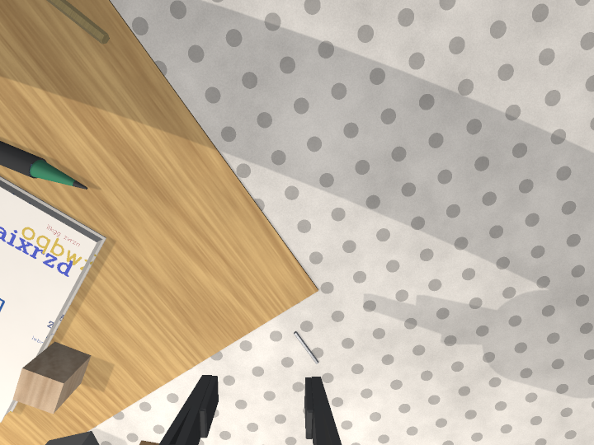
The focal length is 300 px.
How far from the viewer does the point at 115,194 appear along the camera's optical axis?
208mm

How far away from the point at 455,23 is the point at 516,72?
50 millimetres

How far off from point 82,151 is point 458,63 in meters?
0.25

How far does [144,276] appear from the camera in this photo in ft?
0.73

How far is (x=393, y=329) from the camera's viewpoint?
238 mm

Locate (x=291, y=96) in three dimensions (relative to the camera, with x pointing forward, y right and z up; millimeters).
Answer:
(195, -3, 81)

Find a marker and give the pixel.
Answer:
(33, 166)

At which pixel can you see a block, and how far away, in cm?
[51, 377], 21.2 cm

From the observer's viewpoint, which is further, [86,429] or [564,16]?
[86,429]

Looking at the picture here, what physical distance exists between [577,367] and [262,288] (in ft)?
0.86

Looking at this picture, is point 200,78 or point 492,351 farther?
point 492,351

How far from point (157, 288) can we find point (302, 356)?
0.406 feet

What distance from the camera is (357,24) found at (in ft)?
0.61

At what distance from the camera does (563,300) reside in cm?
23.1

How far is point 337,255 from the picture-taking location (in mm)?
222

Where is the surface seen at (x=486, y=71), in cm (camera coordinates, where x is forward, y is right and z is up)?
(19.2, 11.9, 9.5)

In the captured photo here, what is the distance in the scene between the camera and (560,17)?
18.4cm

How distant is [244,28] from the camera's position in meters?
0.19
